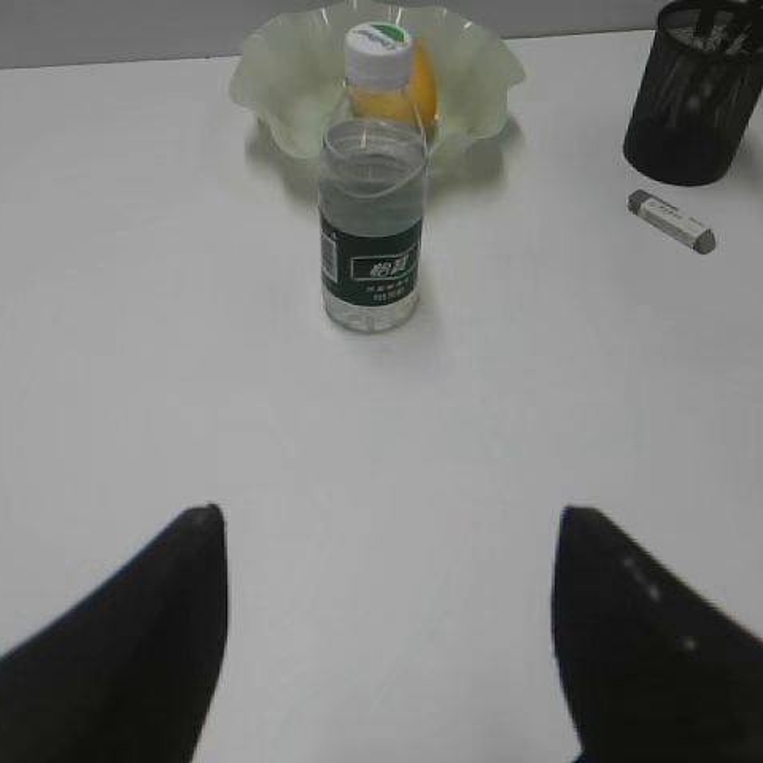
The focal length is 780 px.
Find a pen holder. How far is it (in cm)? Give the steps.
Location: (700, 91)
Opposite edges: (645, 68), (750, 114)
Size in the image = √((750 − 645)² + (114 − 68)²) = 115 px
Real size ≈ 7.5 cm
Distance = focal length × real size ÷ size in the image = 780 × 7.5 ÷ 115 = 50.9 cm
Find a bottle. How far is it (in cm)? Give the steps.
Location: (372, 183)
Opposite edges: (320, 177), (425, 177)
Size in the image = 425 − 320 = 105 px
Real size ≈ 5.4 cm
Distance = focal length × real size ÷ size in the image = 780 × 5.4 ÷ 105 = 40.1 cm
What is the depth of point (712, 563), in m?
0.37
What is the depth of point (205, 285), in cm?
49.4
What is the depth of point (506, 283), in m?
0.50
